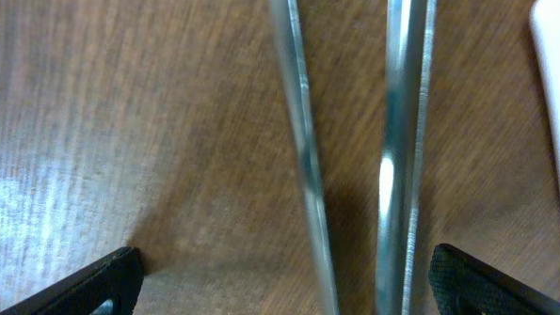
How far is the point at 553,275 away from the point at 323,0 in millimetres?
140

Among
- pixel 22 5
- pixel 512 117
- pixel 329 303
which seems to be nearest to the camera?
pixel 22 5

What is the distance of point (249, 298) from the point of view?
109 millimetres

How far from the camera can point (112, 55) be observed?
3.00 inches

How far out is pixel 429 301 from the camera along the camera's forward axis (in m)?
0.118

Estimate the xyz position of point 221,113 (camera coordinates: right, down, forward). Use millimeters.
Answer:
(-16, -12, 83)

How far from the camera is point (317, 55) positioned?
3.16 inches

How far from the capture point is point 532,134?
0.313 ft

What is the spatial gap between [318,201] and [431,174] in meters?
0.038

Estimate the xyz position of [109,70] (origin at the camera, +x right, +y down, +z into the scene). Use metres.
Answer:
(-0.043, -0.022, 0.077)

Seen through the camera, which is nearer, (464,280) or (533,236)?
(464,280)

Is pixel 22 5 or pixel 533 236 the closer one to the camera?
pixel 22 5

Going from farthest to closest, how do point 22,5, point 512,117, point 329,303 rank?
point 329,303
point 512,117
point 22,5

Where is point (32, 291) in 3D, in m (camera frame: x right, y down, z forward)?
(-0.079, 0.043, 0.099)

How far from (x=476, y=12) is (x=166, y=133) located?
0.297 ft

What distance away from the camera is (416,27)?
0.261 ft

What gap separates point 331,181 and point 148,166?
5.4 cm

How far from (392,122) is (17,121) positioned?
0.331ft

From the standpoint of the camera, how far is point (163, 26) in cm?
7.4

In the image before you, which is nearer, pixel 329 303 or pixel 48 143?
pixel 48 143

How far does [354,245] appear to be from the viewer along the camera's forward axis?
0.343 ft

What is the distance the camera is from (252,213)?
9.6 cm
